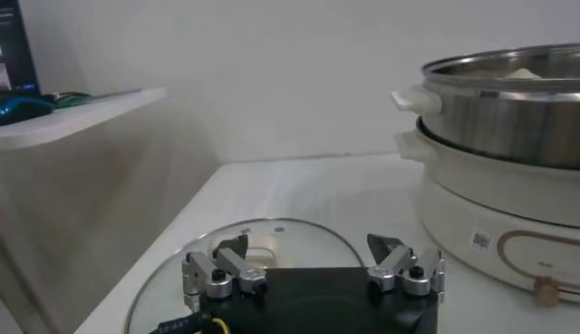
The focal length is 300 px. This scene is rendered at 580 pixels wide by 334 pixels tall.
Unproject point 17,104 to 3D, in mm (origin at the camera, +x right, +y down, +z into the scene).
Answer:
(-389, -92, 417)

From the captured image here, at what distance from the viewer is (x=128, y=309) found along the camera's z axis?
0.359 m

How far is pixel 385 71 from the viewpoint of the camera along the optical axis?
634mm

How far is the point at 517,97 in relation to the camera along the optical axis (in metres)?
0.247

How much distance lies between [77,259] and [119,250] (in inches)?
6.80

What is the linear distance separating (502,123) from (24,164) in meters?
1.124

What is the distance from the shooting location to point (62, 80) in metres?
0.731

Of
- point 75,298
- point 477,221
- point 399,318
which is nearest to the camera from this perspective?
point 399,318

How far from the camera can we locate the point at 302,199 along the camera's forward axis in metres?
0.556

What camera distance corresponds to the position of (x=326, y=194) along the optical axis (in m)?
0.559

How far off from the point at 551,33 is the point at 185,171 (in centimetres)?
85.8

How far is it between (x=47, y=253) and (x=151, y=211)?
0.458 metres

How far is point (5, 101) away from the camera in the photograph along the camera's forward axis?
1.364 ft

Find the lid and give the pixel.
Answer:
(272,238)

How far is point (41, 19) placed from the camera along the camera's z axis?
67.9 cm

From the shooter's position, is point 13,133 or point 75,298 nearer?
point 13,133

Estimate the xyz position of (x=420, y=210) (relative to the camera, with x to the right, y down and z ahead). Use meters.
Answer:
(0.188, 0.059, 0.435)

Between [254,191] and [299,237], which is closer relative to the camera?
[299,237]
